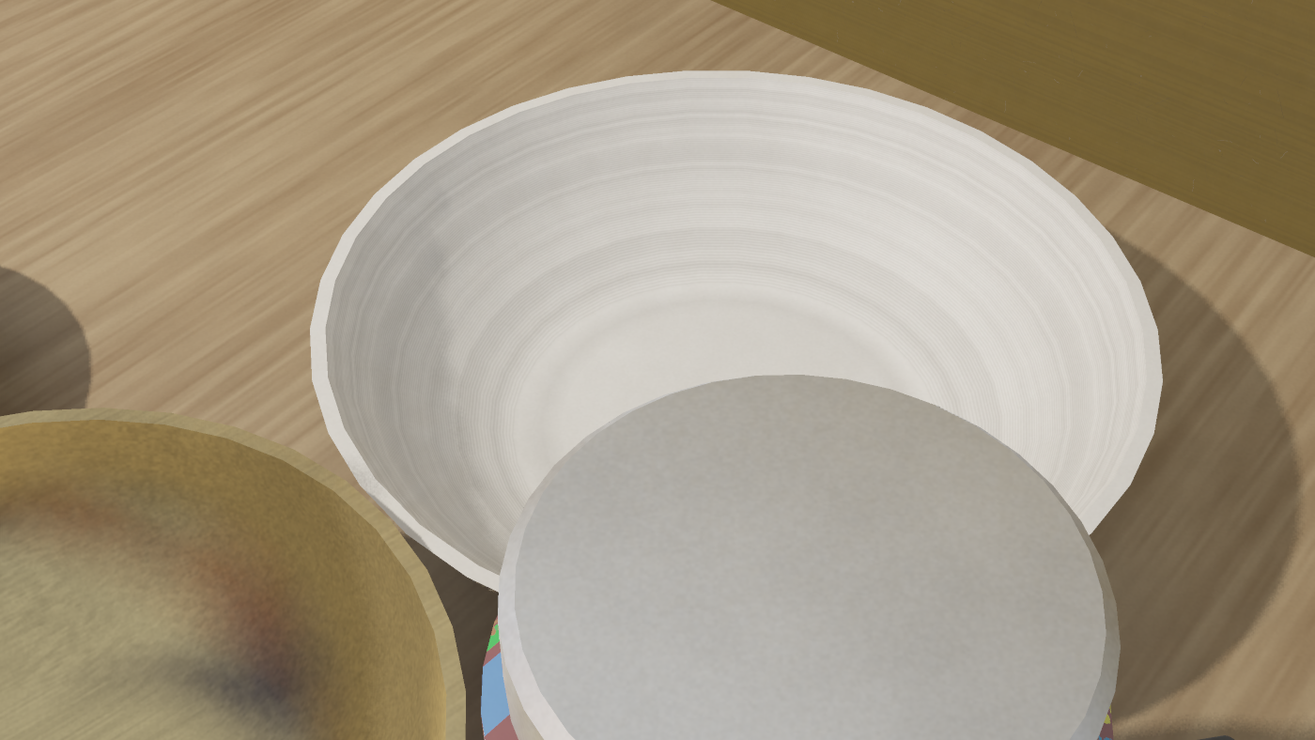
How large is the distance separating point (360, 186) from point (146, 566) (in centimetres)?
14.2

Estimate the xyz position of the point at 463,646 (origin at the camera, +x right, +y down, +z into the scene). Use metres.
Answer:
(-0.037, 0.053, 0.299)

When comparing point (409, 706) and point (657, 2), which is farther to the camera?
point (657, 2)

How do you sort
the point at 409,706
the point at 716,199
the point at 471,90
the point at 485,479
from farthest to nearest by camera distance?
1. the point at 471,90
2. the point at 716,199
3. the point at 485,479
4. the point at 409,706

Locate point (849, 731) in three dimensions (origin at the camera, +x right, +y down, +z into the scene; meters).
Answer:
(0.020, 0.038, 0.163)

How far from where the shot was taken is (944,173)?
360 mm

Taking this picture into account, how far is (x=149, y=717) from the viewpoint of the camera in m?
0.282

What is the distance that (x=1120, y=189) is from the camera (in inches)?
15.95

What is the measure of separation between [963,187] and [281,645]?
0.182 meters

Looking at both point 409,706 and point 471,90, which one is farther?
point 471,90

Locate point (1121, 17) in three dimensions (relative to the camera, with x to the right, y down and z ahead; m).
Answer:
(0.130, -0.099, 0.435)

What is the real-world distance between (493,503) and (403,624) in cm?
5.4

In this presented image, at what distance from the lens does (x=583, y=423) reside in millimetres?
337

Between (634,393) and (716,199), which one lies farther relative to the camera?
(716,199)

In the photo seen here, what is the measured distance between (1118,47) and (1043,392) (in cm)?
15.8

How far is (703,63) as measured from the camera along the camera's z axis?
0.445 m

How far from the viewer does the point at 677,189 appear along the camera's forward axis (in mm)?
374

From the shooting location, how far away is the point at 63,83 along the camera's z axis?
43.4 cm

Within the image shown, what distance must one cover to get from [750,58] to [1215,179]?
137 millimetres

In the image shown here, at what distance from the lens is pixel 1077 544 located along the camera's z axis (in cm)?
18.2

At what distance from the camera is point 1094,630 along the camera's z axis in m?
0.173

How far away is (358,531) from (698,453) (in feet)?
0.316

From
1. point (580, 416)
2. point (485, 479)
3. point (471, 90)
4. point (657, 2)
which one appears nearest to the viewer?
point (485, 479)
